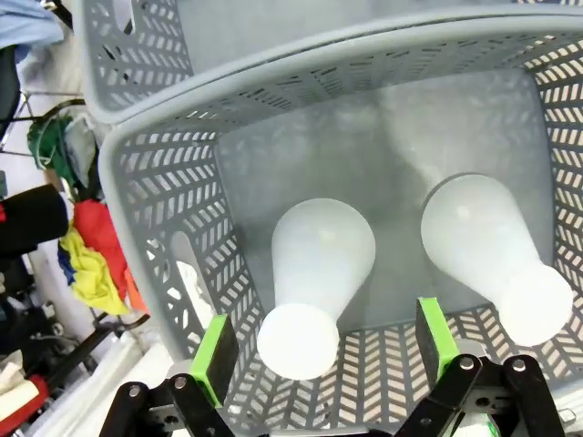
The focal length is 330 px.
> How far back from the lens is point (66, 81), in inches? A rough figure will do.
Around 49 in.
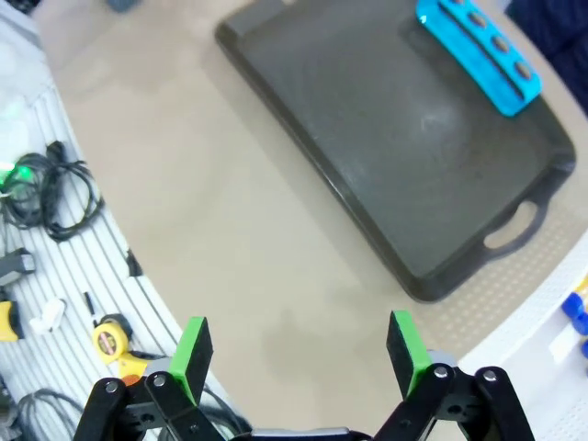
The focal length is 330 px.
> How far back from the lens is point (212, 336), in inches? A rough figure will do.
Around 13 in.
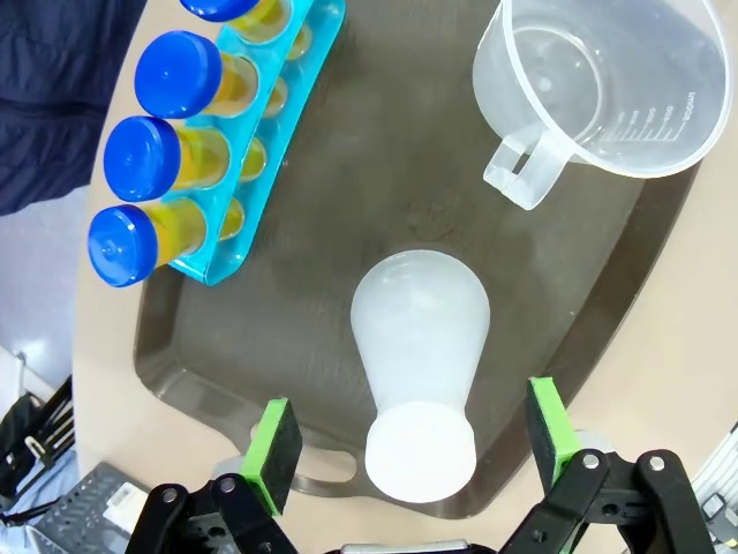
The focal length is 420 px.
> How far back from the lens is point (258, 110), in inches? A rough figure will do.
Around 7 in.
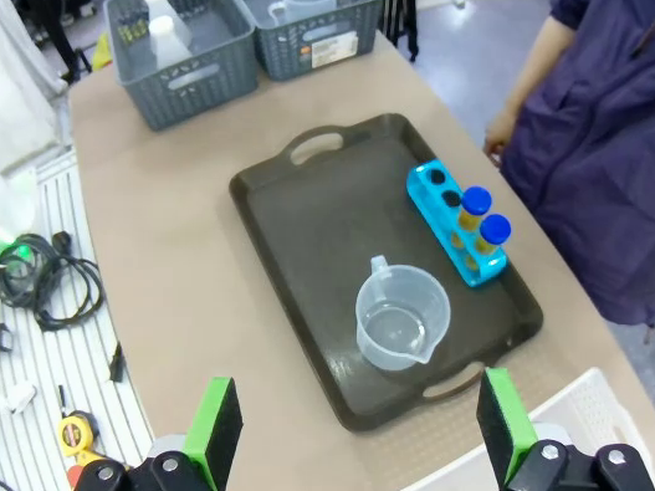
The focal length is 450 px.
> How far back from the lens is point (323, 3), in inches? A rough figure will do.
Around 26 in.
